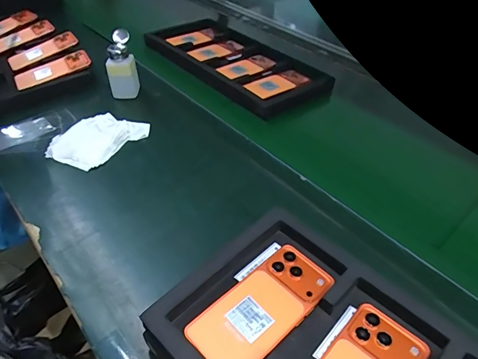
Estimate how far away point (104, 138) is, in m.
0.670
